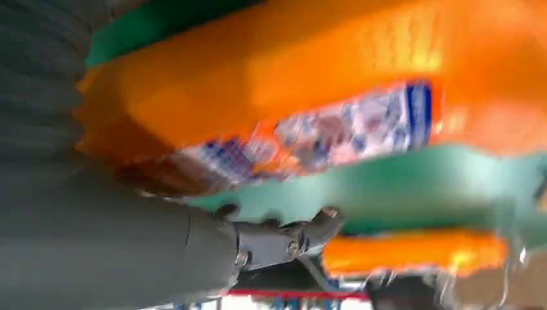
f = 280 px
Which one is deeper in the image, the point at (468, 225) or the point at (505, 179)? point at (468, 225)
Is the point at (508, 178) nearer than 0.6 meters to the camera or not? Reply YES or NO. YES
depth from camera for the point at (337, 265)
(in metres) A rough figure will do. Just the number. 0.49
How far is the point at (511, 197) from me, looking through this camera? (in metres) A rough figure will do. Just the number. 0.33
Let me check the distance from the point at (508, 178) to the point at (337, 265). (in metres) A rough figure will do. Just the number. 0.29
Calculate the distance from the point at (505, 179) to the point at (511, 197). (in metres) A rough figure will do. Just the number. 0.06
